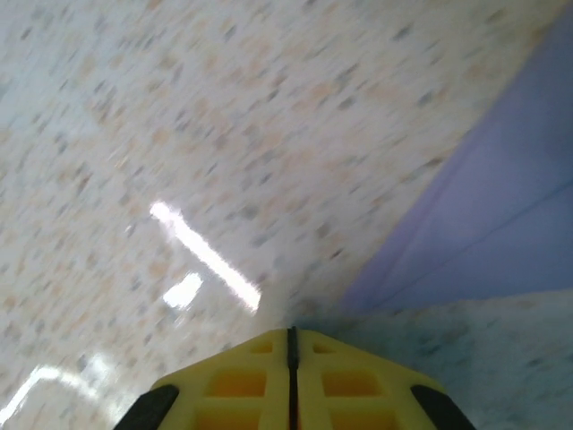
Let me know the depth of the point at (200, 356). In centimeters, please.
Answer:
Approximately 10.1 cm
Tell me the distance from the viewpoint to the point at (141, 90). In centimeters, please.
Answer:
Approximately 10.0 cm
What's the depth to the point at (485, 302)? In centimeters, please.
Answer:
Approximately 8.4 cm
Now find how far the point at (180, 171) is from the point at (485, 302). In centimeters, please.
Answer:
Approximately 8.6 cm
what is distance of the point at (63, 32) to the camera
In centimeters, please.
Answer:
Approximately 10.4 cm
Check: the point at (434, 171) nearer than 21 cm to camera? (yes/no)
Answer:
Yes
